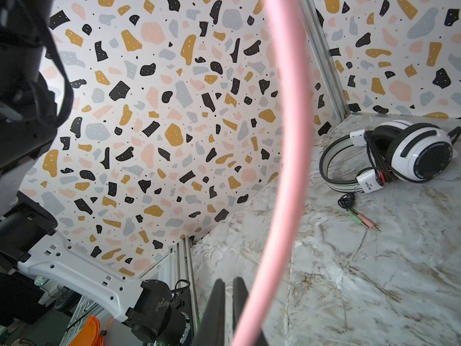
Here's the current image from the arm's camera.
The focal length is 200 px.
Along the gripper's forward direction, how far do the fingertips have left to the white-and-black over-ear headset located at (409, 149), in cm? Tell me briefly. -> Roughly 26.7 cm.
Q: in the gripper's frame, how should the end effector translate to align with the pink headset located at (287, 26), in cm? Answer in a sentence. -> Shift 1.5 cm right and 9.6 cm up.
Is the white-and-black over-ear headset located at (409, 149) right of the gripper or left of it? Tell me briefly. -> Going by the photo, right.
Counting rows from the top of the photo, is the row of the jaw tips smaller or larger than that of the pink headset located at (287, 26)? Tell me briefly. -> The row number is larger for the jaw tips.
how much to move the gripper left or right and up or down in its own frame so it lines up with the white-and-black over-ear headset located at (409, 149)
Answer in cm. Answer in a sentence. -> Go 32.3 cm right and 3.1 cm down.
